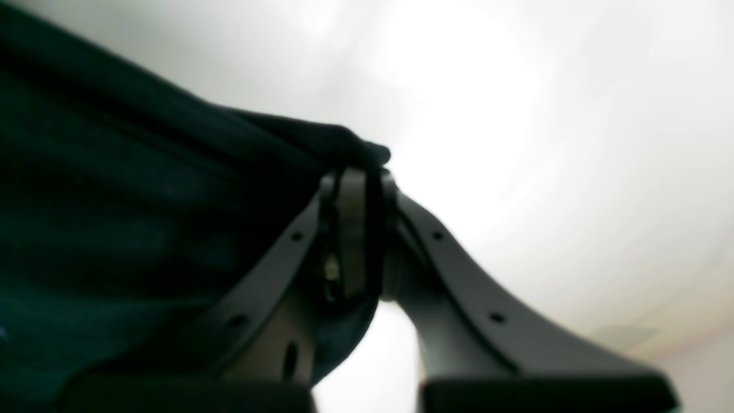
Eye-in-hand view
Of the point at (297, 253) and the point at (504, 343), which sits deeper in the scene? the point at (297, 253)
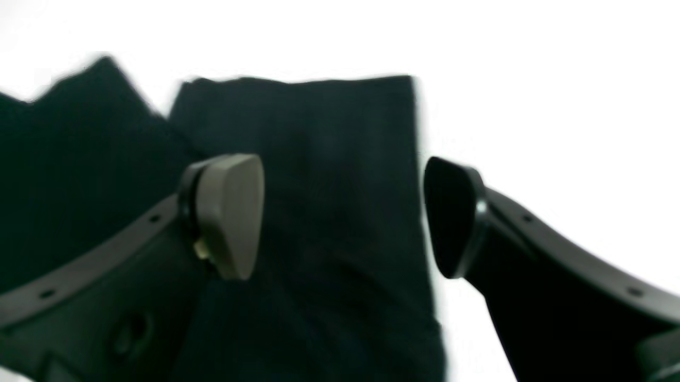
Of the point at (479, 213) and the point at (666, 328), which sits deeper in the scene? the point at (479, 213)
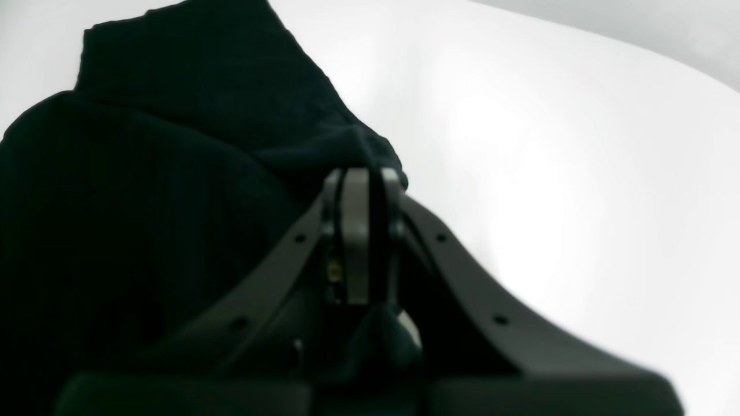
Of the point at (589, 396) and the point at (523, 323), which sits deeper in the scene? the point at (523, 323)
